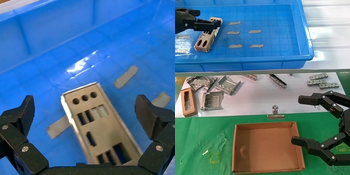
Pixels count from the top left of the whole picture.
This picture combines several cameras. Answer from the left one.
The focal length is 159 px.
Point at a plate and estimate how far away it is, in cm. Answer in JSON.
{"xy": [104, 127], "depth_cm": 15.0}
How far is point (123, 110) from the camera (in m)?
0.174
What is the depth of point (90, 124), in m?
0.153
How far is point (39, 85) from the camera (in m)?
0.196
